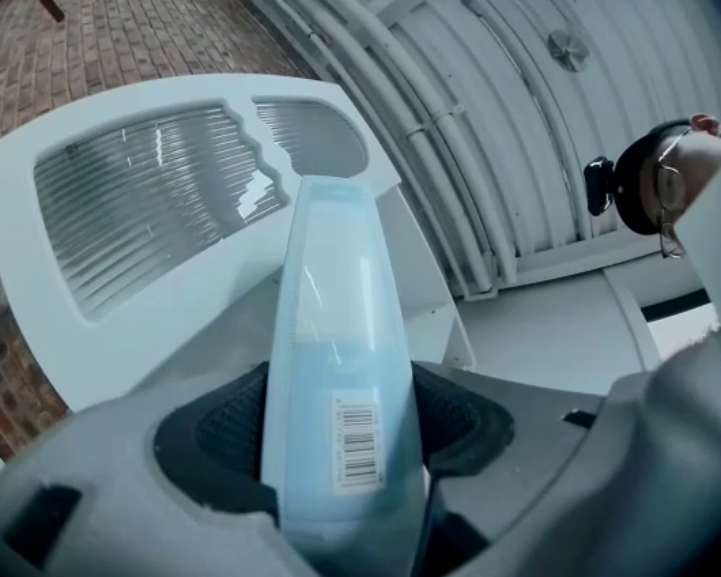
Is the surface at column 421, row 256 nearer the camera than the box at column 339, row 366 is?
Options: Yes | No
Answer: No
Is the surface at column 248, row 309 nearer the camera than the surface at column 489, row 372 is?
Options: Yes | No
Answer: Yes
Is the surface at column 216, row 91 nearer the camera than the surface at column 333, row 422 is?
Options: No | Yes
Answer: No
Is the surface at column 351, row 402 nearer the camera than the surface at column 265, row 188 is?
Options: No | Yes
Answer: Yes
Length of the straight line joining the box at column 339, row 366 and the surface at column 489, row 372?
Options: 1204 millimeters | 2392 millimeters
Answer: 1204 millimeters
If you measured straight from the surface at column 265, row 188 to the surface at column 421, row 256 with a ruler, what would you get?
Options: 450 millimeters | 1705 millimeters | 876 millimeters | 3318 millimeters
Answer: 450 millimeters
